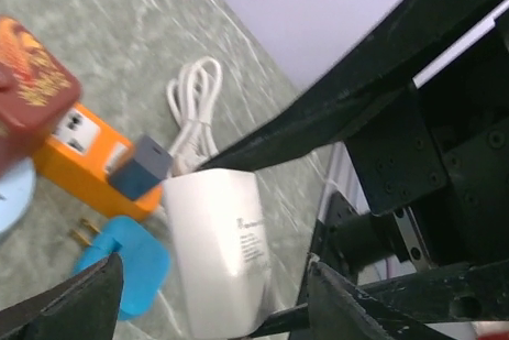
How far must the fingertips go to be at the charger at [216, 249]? Roughly 7 millimeters.
